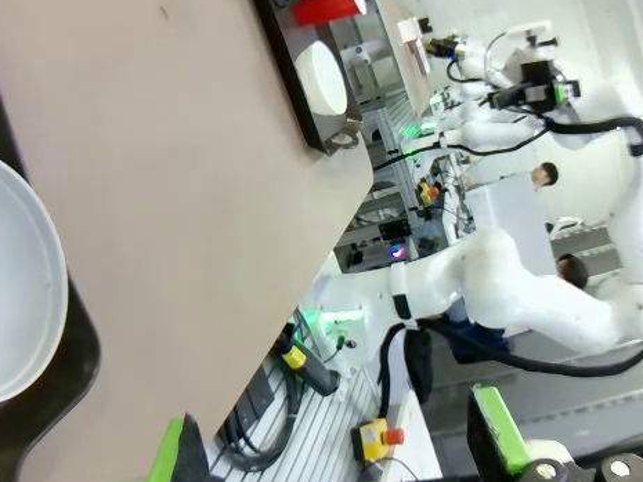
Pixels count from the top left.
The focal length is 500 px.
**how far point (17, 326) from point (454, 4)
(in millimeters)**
Around 4904 mm, point to point.

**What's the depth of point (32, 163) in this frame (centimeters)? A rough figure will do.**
The camera is 29 cm from point (32, 163).

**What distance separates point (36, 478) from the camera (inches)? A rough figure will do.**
Close to 9 in.

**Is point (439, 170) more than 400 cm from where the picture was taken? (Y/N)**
N

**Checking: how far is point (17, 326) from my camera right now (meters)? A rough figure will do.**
Around 0.22 m.

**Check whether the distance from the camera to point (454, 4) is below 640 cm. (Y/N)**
Y

